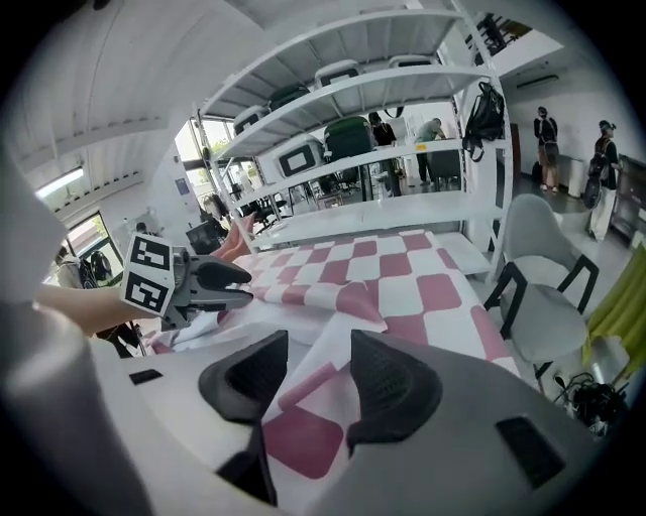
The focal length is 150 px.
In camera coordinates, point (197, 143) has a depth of 3.41 metres.
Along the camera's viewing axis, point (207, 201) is 3.69 metres out.
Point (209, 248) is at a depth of 3.44 metres.
